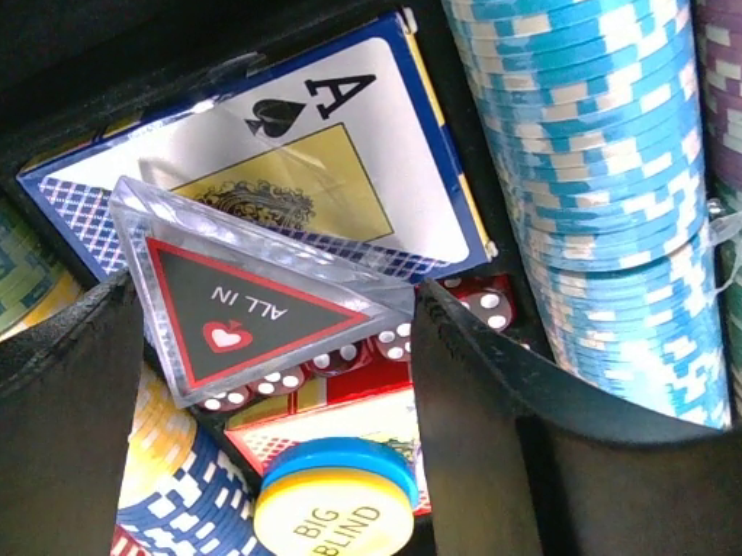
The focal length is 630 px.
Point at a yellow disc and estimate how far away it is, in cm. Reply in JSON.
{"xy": [330, 511], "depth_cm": 19.1}
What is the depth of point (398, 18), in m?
0.118
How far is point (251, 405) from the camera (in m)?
0.189
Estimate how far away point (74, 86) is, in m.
0.114
